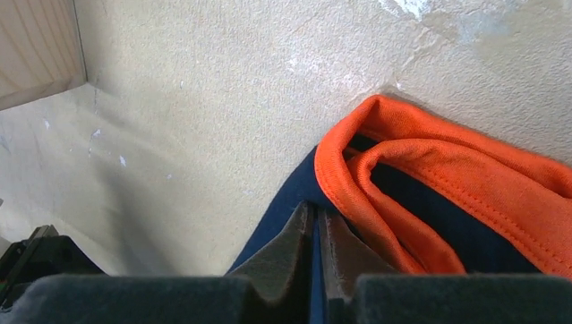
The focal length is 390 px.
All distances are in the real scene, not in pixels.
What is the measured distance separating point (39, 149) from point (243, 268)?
0.850 ft

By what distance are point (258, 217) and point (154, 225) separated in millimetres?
90

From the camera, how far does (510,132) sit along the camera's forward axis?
105mm

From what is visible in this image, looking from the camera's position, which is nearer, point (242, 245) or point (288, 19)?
point (288, 19)

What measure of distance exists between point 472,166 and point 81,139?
0.738ft

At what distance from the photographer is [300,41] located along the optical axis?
0.131m

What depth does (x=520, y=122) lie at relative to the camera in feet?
0.335

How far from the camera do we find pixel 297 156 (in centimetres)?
15.4

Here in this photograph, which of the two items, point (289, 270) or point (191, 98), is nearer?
point (289, 270)

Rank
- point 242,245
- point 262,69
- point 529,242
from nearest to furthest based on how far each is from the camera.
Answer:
point 529,242 → point 262,69 → point 242,245

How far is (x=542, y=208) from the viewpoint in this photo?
10.0cm

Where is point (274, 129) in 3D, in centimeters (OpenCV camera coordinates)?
(-0.4, -1.3, 15.5)

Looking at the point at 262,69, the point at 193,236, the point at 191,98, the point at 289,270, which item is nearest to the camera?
the point at 289,270

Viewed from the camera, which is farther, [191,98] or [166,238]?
[166,238]

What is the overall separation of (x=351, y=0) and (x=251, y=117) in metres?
0.062

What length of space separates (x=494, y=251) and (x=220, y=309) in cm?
10.3

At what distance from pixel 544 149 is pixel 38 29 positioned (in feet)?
0.671

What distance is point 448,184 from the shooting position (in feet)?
0.373

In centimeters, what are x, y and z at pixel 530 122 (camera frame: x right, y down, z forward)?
(6.7, -1.1, 10.1)

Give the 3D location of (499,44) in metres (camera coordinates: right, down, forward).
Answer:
(0.056, -0.031, 0.097)

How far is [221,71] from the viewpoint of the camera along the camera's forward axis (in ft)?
0.514

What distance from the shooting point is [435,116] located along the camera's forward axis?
0.374ft

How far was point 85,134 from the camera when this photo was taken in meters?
0.239
